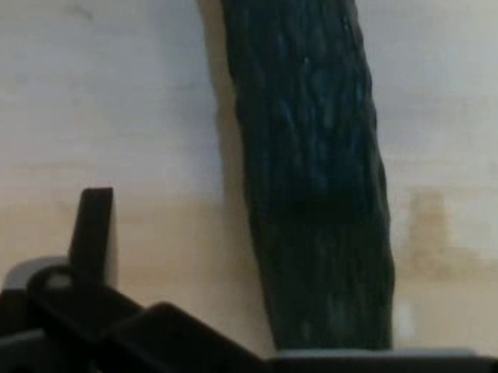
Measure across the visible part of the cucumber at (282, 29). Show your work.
Actual span ≈ 3.1 cm
Opposite edges: (226, 40), (356, 15)
Span in the image = √((356 - 226)² + (40 - 15)²) = 132 px
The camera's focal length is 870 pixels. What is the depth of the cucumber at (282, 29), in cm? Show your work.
Depth = focal length × actual span / span in the image = 870 × 3.1 / 132 = 20.4 cm
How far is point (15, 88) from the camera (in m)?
0.24
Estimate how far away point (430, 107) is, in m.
0.23
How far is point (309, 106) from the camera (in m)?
0.20
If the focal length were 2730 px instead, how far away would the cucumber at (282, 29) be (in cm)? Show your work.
Depth = focal length × actual span / span in the image = 2730 × 3.1 / 132 = 64.1 cm
